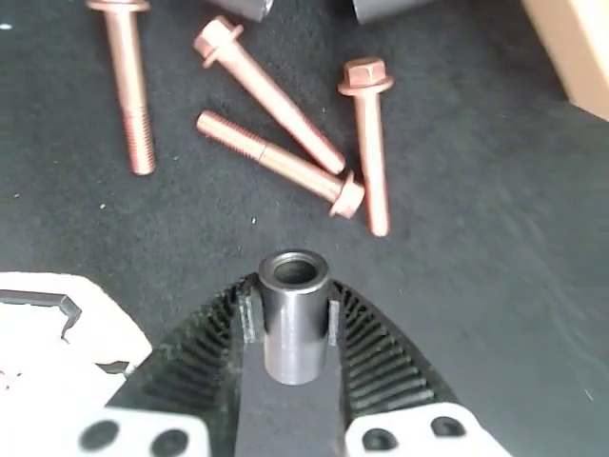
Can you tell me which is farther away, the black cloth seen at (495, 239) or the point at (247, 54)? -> the black cloth seen at (495, 239)
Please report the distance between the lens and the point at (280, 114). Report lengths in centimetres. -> 18.0 centimetres
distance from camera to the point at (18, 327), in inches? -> 9.5 inches
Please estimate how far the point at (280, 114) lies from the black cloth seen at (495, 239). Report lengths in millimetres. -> 120 millimetres
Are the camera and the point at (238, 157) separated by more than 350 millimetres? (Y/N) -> N
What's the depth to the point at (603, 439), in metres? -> 0.278 metres
